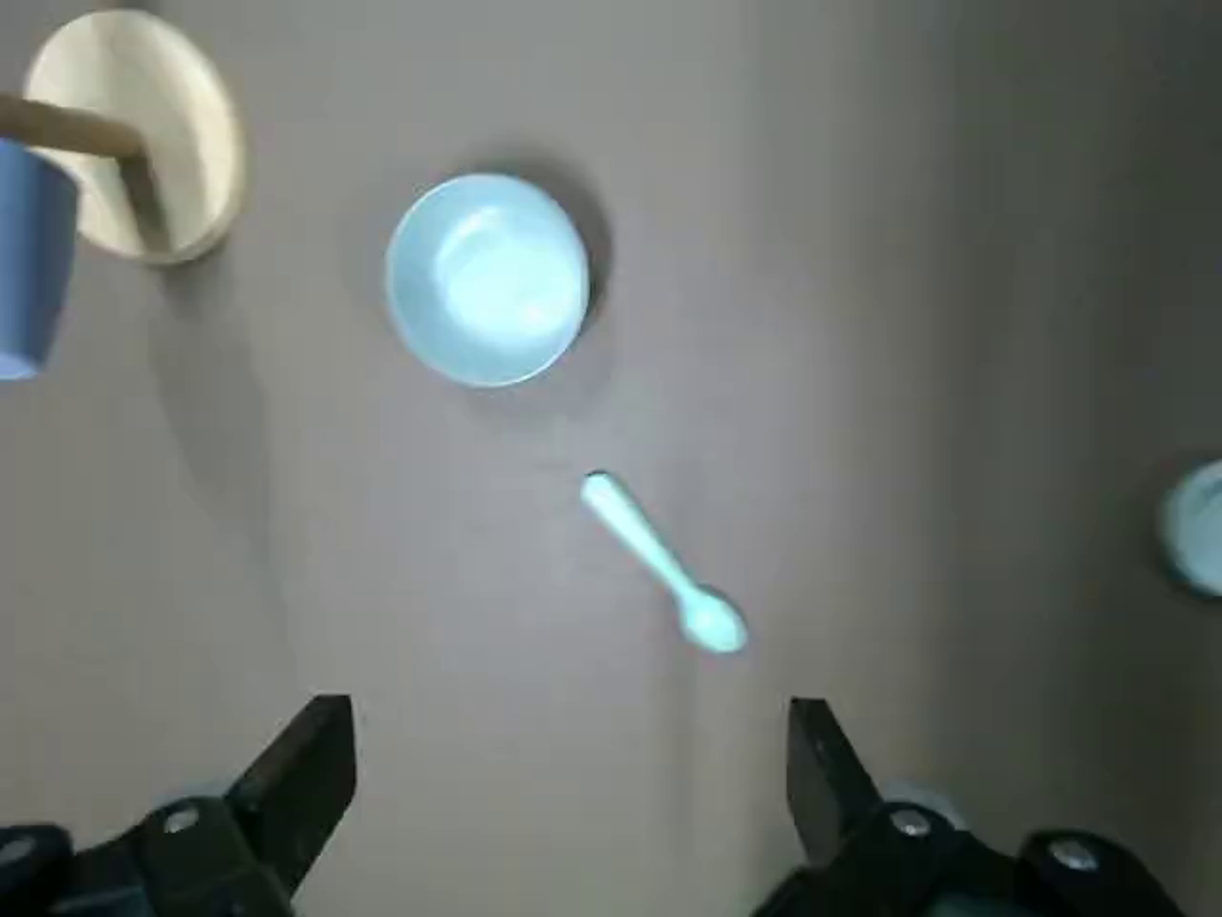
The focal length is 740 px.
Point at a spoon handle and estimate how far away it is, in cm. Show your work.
Pixel: (604, 495)
Edges: (586, 477), (692, 587)
Apparent span = √((692 - 586)² + (587 - 477)²) = 153 px
Physical span ≈ 10.6 cm
Depth = focal length · physical span / apparent span = 740 · 10.6 / 153 = 51.3 cm
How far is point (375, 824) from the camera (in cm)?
61.8
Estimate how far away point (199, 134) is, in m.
0.47
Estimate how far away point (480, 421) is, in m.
0.51
